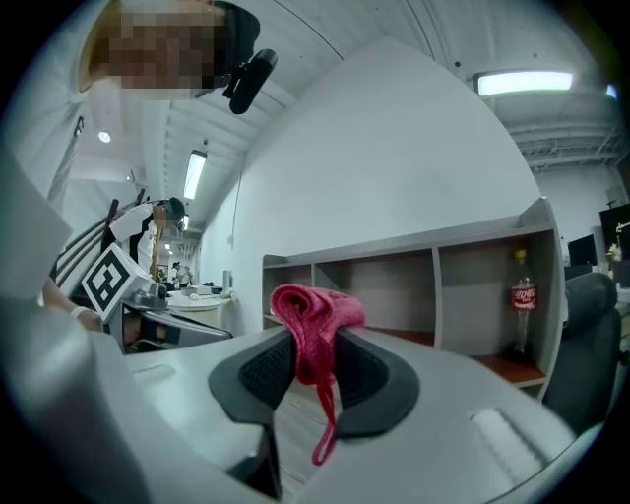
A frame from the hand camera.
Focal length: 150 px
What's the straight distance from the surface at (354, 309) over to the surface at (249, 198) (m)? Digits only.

1.428

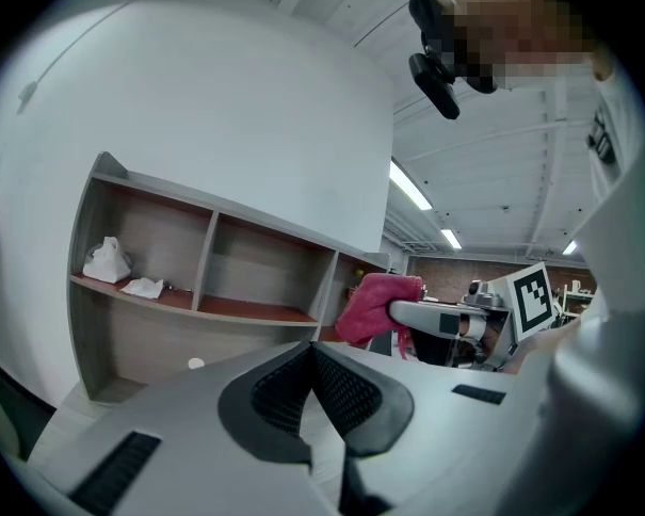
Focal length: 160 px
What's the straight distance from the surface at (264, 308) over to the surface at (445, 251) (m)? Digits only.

6.193

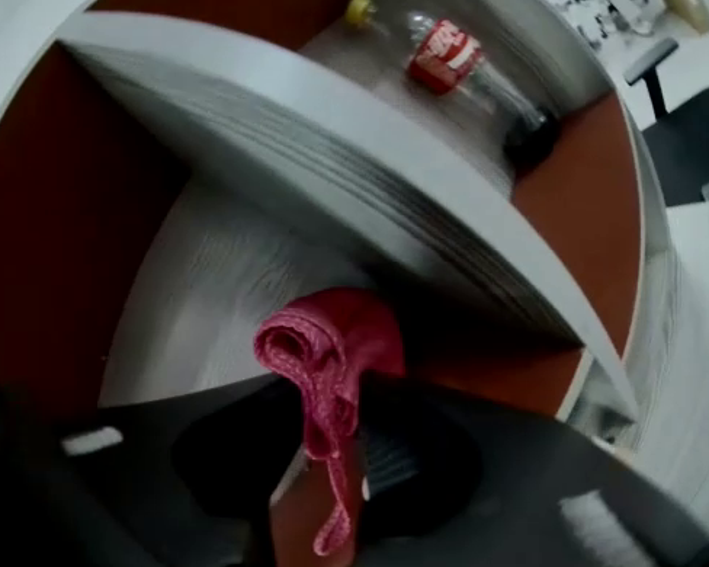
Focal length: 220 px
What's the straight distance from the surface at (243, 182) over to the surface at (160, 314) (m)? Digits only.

0.132

